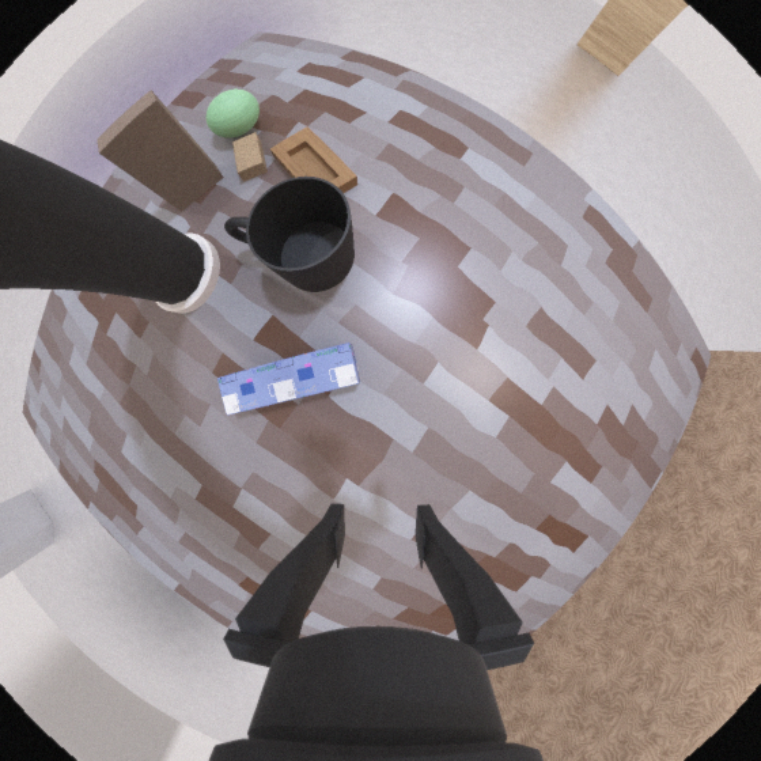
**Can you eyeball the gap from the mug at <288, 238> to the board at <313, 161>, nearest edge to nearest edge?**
0.6 inches.

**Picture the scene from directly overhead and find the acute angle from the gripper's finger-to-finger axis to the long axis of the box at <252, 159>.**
72°.

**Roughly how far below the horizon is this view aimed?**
85°.

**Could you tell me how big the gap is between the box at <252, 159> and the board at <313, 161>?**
0.4 inches.

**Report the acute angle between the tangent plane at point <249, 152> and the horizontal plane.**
0°.

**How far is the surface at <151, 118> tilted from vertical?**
0°.

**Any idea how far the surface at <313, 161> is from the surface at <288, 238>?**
3.9 inches.

